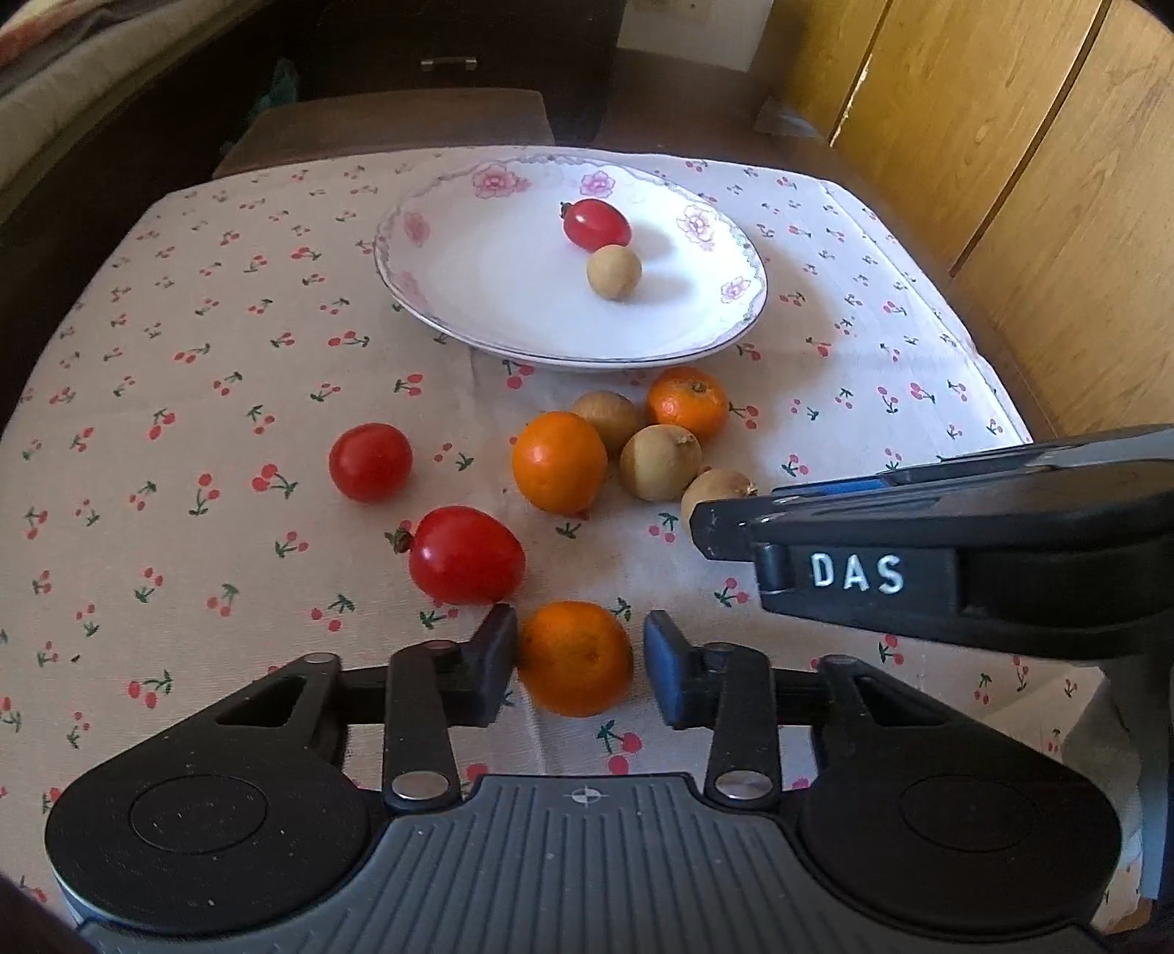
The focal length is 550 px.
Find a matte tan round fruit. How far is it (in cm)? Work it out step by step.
Pixel: (662, 455)
Edge pixels: (620, 461), (701, 465)
Size in pixels = sqrt((701 - 620)^2 + (465 - 461)^2) = 81 px
True size: about 2.8 cm
Depth = focal length * true size / size in pixels = 550 * 2.8 / 81 = 19.0 cm
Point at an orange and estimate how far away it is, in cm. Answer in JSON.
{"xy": [572, 647], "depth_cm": 13.5}
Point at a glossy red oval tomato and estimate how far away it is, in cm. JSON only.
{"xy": [373, 455], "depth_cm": 17.0}
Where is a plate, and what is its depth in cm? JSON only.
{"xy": [475, 253], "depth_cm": 25.5}
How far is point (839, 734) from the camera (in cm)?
7.3
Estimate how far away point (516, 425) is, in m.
0.213
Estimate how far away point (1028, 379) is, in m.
0.548
